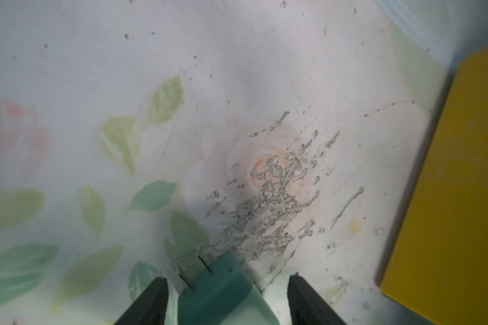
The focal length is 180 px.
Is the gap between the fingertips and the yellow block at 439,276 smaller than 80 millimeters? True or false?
False
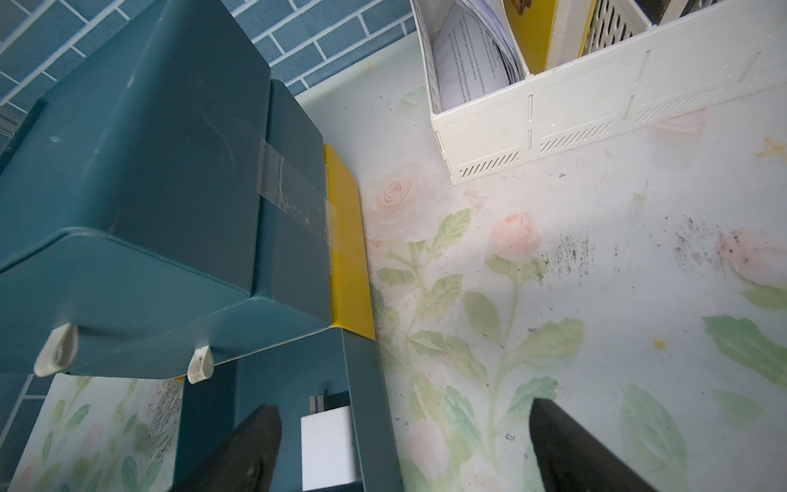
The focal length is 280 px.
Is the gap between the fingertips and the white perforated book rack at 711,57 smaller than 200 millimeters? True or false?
False
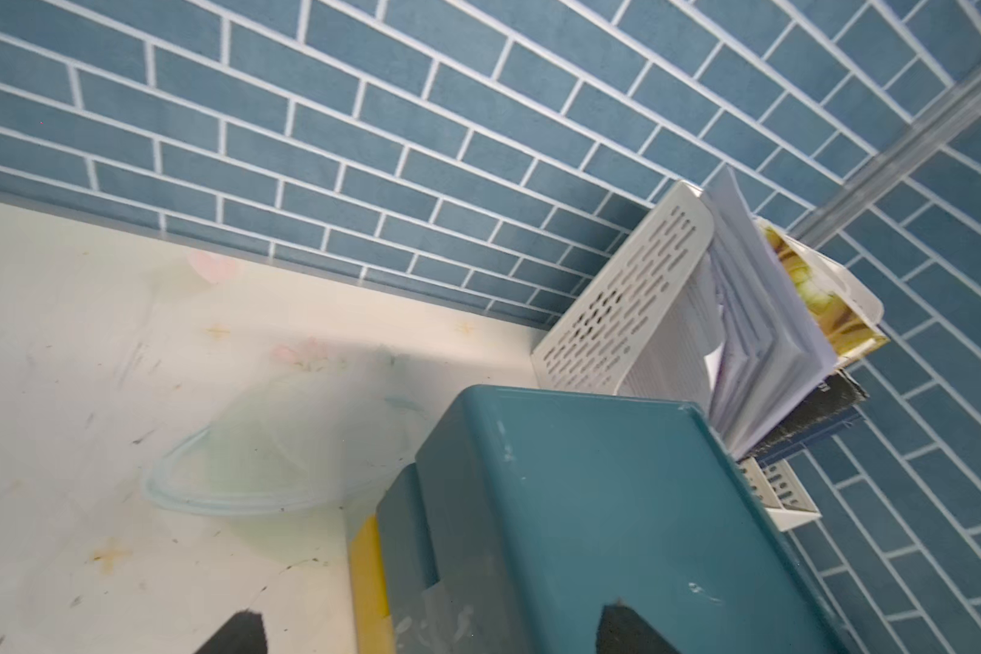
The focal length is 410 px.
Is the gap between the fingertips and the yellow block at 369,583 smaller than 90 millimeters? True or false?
False
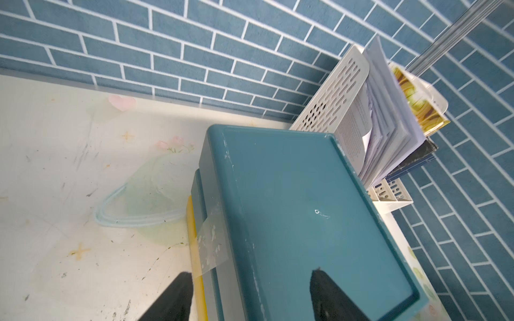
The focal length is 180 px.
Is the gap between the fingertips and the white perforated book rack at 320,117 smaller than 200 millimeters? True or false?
False
